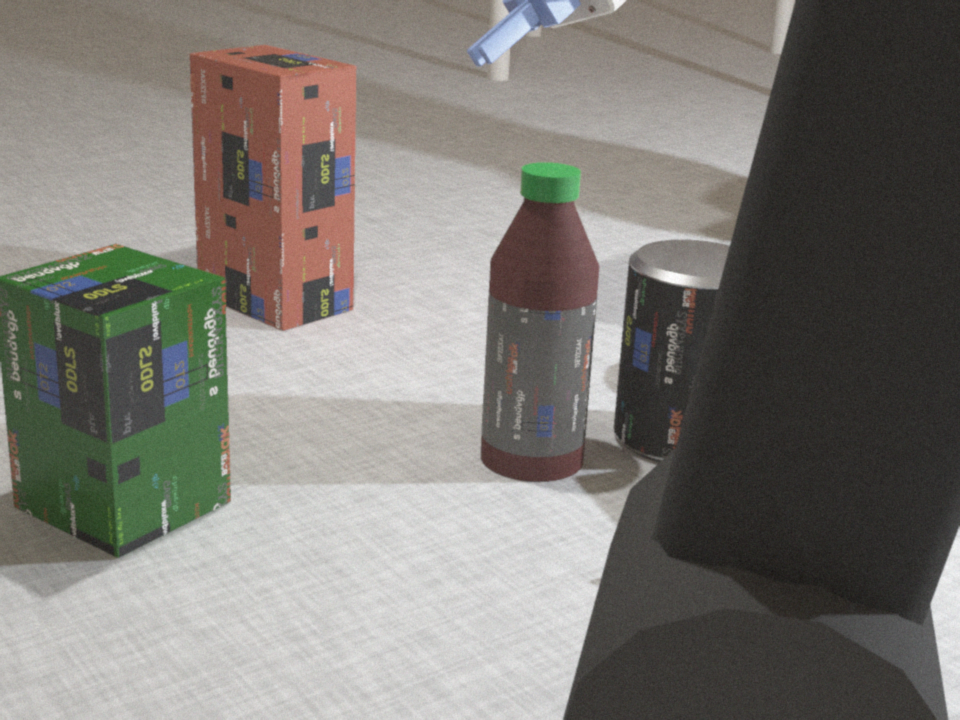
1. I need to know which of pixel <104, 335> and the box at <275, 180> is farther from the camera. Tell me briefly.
The box at <275, 180> is more distant.
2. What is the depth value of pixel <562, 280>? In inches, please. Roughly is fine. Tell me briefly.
Pixel <562, 280> sits about 27 in away.
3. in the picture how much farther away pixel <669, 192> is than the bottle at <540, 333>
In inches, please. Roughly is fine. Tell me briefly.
It's 23 in deeper.
